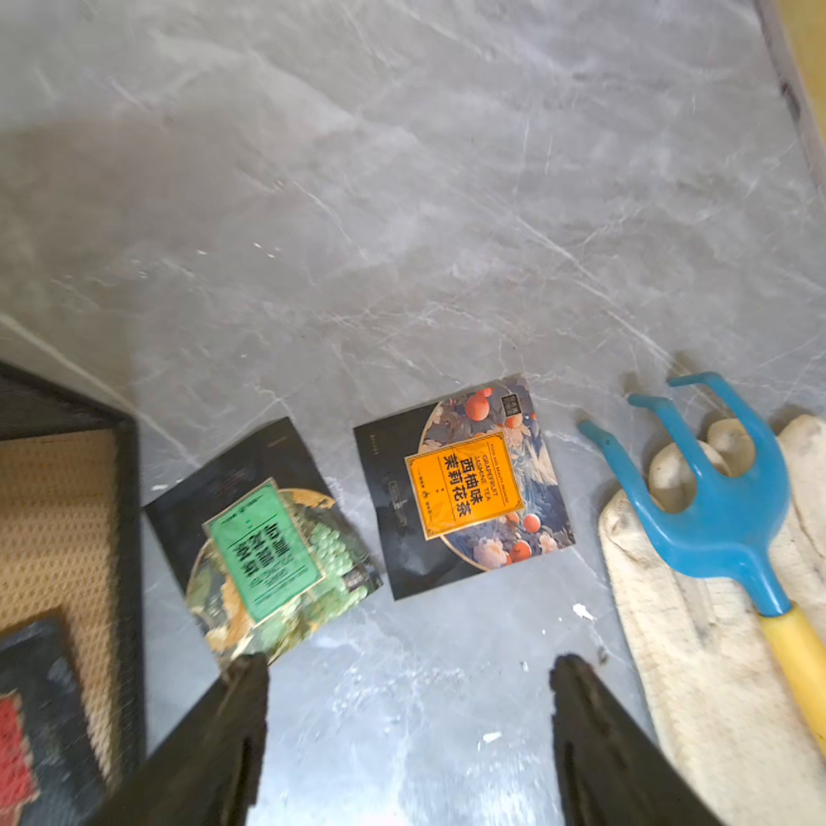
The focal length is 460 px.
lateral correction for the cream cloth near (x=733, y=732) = right
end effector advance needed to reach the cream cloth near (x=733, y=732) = 7 cm
